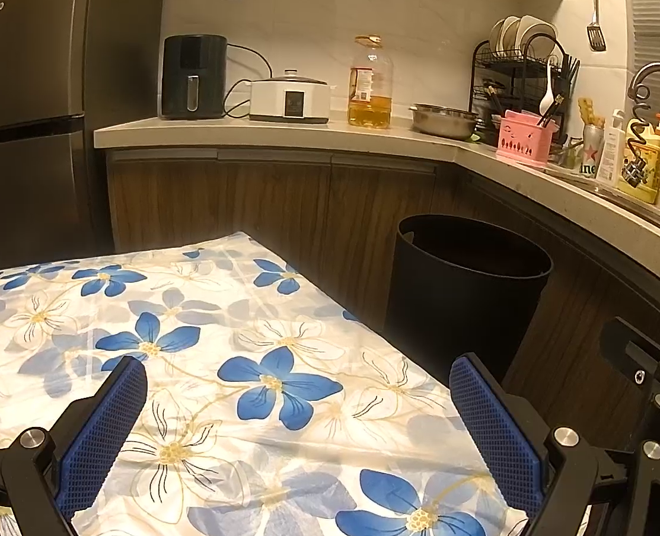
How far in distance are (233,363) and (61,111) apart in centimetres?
76.9

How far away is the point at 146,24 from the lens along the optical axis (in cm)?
95.5

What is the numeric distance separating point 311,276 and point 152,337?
748mm

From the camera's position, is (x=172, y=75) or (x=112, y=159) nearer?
(x=112, y=159)

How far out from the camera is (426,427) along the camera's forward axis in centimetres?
27.3

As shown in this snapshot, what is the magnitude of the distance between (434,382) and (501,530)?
0.546ft

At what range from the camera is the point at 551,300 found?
0.589 meters

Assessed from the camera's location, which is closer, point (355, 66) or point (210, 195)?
point (210, 195)

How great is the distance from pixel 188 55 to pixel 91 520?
124.6 centimetres

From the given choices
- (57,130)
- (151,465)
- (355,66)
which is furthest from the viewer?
(355,66)

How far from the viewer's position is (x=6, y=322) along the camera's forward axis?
10.96 inches

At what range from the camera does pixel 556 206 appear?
543 mm

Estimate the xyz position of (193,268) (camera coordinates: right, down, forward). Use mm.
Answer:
(-189, 1, 483)

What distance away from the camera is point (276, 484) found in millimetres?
211

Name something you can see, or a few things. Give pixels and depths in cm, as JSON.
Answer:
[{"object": "floral cloth", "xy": [182, 347], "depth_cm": 31.1}, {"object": "black air fryer", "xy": [195, 75], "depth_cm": 100.1}, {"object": "pink caddy", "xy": [525, 146], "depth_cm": 86.5}, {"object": "oil bottle", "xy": [370, 82], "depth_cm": 113.4}, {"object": "steel bowl", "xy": [443, 119], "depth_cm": 121.5}, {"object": "white cooker", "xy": [291, 101], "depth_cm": 104.1}]

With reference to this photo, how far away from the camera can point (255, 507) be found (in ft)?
0.632

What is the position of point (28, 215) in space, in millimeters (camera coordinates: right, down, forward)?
(-787, -135, 716)

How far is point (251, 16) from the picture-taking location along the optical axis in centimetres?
115.6
